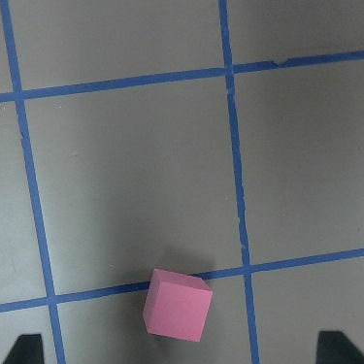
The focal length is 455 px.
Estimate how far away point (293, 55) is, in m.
0.520
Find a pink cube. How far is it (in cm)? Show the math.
Pixel: (178, 306)
Edges: (169, 337), (185, 274)
Size in pixels = sqrt((185 - 169)**2 + (337 - 274)**2) = 65 px
Actual size ~ 7.4 cm
Distance = focal length * actual size / size in pixels = 455 * 7.4 / 65 = 51.8 cm
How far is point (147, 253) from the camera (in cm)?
53.5
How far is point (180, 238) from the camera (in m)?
0.537
